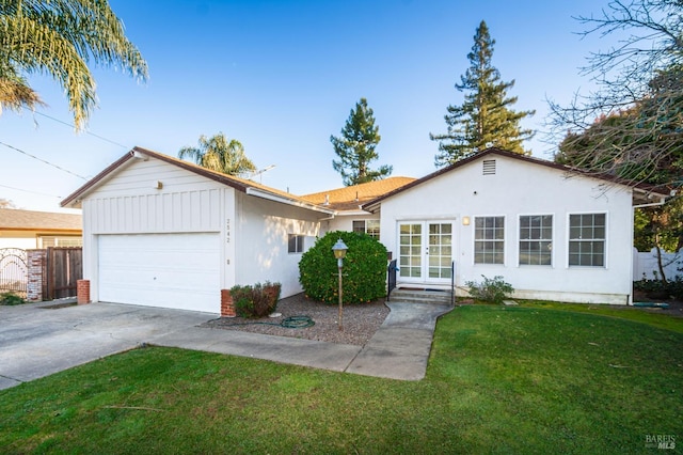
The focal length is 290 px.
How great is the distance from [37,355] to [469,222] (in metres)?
10.6

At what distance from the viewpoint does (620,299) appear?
8.35 meters

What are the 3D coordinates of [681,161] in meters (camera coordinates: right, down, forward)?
(6.16, -1.19, 5.34)

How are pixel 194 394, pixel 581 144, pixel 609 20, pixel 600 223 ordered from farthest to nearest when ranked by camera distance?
pixel 600 223
pixel 581 144
pixel 609 20
pixel 194 394

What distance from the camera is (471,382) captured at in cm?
385

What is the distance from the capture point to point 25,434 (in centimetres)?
289

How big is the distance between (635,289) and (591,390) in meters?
10.2

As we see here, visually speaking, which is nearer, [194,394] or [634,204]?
[194,394]

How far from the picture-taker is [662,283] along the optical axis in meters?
9.87

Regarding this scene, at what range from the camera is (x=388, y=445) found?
2.68 meters

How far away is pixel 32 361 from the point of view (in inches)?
190

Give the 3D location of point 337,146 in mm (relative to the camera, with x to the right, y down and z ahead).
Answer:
(-356, -7680, 28062)

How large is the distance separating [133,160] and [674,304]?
16.6m

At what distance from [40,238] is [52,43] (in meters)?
15.0

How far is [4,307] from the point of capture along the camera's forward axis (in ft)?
30.5

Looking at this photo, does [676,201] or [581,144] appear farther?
[676,201]

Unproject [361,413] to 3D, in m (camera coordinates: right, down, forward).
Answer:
(0.21, 2.00, 3.16)

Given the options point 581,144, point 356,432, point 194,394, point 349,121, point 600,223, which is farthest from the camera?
point 349,121

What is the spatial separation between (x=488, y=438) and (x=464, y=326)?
12.2 ft

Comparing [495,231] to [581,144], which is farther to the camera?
[495,231]

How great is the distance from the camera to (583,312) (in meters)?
7.34

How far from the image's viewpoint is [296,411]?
3.21 m

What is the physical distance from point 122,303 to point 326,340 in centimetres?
767
